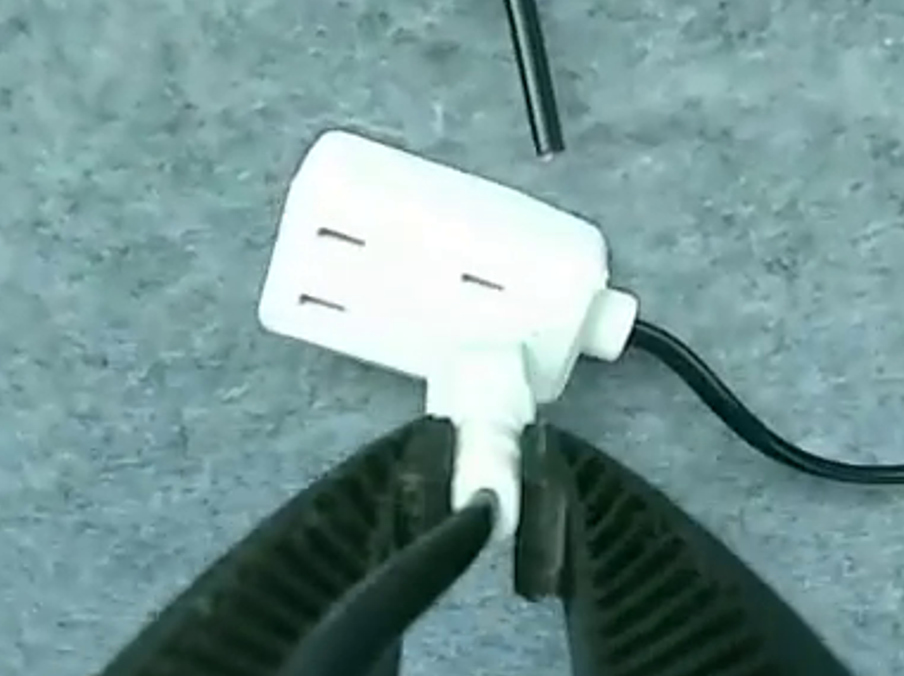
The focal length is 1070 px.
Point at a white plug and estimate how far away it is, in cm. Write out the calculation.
Position in the image: (423, 271)
Endpoints: (282, 216), (564, 388)
Apparent size = √((564 − 282)² + (388 − 216)²) = 330 px
Actual size ≈ 4.9 cm
Distance = focal length × actual size ÷ apparent size = 1070 × 4.9 ÷ 330 = 15.9 cm
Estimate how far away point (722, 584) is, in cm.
9.9
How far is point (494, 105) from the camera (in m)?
0.167
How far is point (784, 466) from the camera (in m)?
0.193
